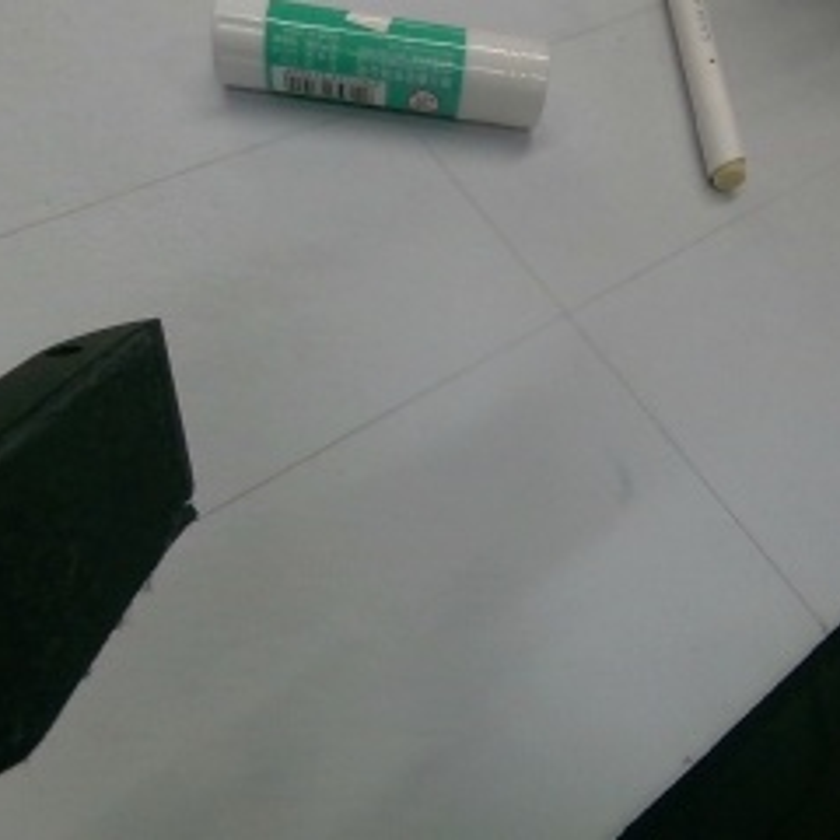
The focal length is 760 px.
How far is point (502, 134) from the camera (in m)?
0.237
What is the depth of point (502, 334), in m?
0.203
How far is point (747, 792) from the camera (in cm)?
16.4
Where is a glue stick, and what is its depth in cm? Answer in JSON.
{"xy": [309, 50], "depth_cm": 21.2}
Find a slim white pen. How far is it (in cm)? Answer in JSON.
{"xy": [712, 117], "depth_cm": 25.2}
